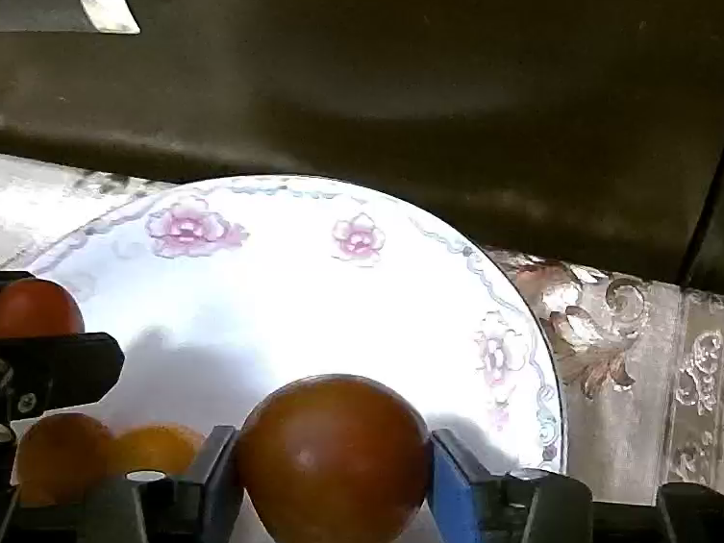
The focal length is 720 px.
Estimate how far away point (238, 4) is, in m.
0.207
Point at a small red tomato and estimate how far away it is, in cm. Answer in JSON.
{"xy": [30, 308], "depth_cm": 16.6}
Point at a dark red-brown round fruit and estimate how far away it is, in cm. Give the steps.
Position in the image: (334, 451)
Edge pixels: (243, 484), (427, 451)
Apparent size = √((427 − 243)² + (484 − 451)²) = 187 px
Physical size ≈ 3.4 cm
Distance from the camera = focal length × physical size / apparent size = 720 × 3.4 / 187 = 13.1 cm
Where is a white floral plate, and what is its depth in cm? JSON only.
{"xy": [237, 285], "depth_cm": 23.2}
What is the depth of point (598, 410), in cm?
19.7
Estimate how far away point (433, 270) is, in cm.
20.6
